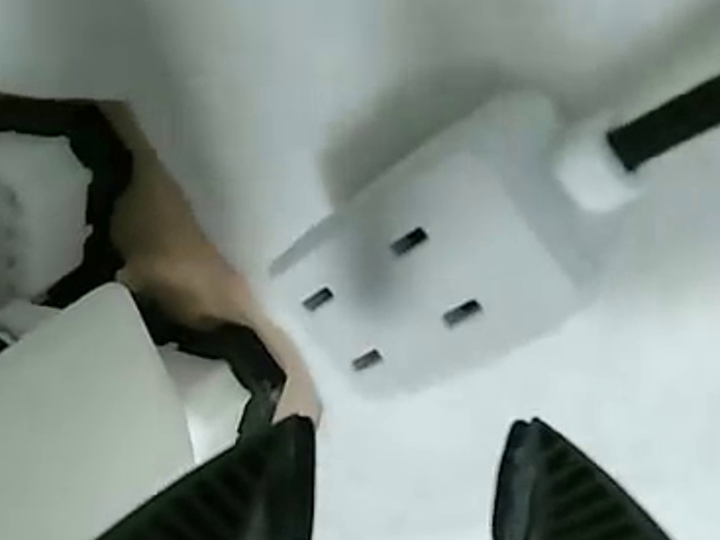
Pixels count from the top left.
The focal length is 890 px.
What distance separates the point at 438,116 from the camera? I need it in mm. 133
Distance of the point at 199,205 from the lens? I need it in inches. 6.6
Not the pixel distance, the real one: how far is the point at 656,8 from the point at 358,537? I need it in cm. 13.9
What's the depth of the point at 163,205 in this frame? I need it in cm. 17.2
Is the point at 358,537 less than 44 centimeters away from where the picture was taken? Yes.
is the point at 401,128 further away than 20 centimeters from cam No.
